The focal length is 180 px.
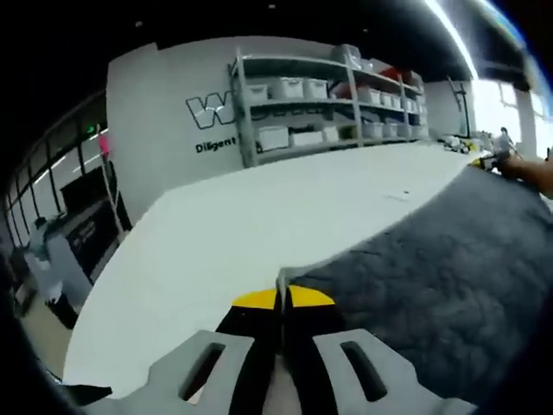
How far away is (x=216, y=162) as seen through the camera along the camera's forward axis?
2.209 meters

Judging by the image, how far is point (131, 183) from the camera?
68.28 inches

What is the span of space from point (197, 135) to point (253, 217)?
2221 millimetres

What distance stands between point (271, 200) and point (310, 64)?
232.9cm

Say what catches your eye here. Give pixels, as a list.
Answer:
- dark grey towel (449, 268)

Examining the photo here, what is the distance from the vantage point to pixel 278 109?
234.8 cm

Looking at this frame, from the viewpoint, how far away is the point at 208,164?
2.176m

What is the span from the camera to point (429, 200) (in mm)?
209

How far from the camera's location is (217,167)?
222.9 cm

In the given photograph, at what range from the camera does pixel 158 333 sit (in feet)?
0.283

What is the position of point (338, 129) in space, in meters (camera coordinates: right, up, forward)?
(0.995, 1.317, 2.805)

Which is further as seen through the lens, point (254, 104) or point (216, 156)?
point (216, 156)

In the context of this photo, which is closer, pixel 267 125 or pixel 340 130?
pixel 267 125

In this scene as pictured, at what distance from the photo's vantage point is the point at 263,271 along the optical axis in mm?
148

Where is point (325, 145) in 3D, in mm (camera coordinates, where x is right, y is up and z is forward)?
(587, 786, 2214)

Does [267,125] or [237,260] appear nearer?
[237,260]

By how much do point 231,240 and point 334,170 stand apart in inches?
13.95

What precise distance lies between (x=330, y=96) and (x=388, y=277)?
2.767m
